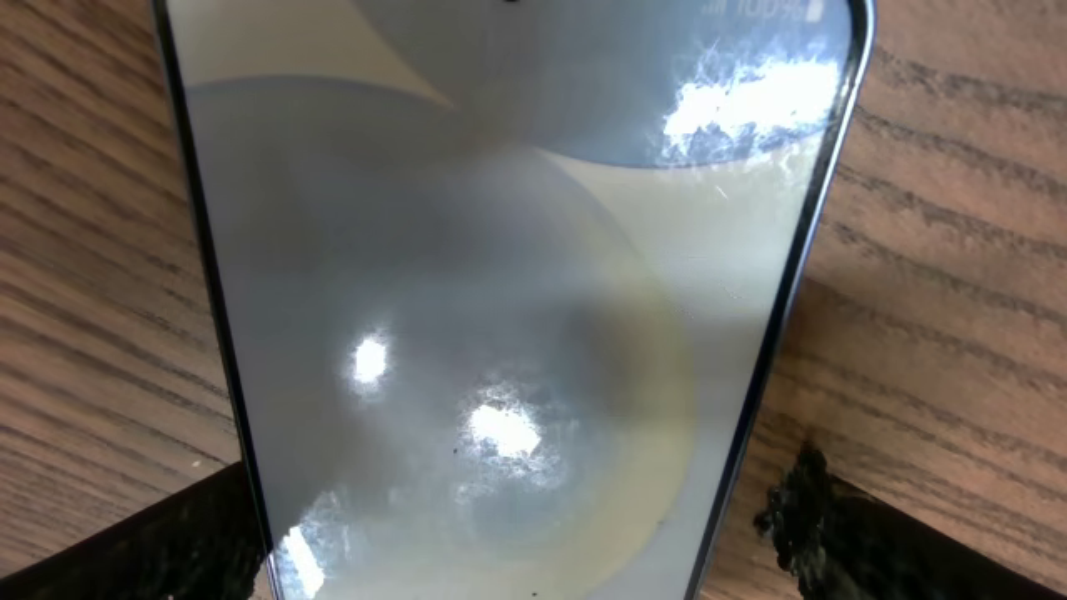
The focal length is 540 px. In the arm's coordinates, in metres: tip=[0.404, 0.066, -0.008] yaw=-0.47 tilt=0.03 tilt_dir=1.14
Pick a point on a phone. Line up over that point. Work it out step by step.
Phone: pixel (509, 180)
Spot straight below the gripper: (529, 492)
Gap right in the picture ≈ -0.003 m
Gap up in the picture ≈ 0.056 m
Picture right, in the arm's axes = (cos(yaw), sin(yaw)) = (cos(-0.47), sin(-0.47)) = (0.892, -0.453)
Picture up, in the arm's axes = (-sin(yaw), cos(yaw)) = (0.453, 0.892)
Move = gap right × picture right + gap up × picture up = -0.003 × (0.892, -0.453) + 0.056 × (0.453, 0.892) = (0.023, 0.051) m
New position = tip + move = (0.404, 0.066) + (0.023, 0.051) = (0.427, 0.117) m
Length of the move = √(0.023² + 0.051²) = 0.056 m
Lined up before the move (within 0.02 m)? 0.056 ≥ 0.02, so no
